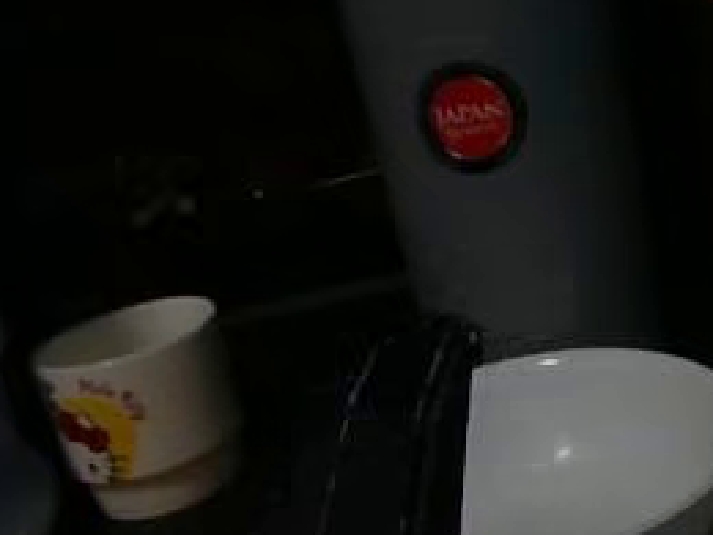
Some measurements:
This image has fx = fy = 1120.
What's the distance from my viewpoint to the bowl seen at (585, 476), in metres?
The camera is 0.446 m from the bowl seen at (585, 476).
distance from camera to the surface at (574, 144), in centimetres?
Somewhere near 47.8 cm.
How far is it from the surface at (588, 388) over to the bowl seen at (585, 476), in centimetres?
My estimate is 3.9 cm.
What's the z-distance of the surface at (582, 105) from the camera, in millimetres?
The surface at (582, 105) sits about 475 mm away.
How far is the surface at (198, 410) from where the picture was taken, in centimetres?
Approximately 54.7 cm.
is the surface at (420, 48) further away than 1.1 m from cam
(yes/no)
No.
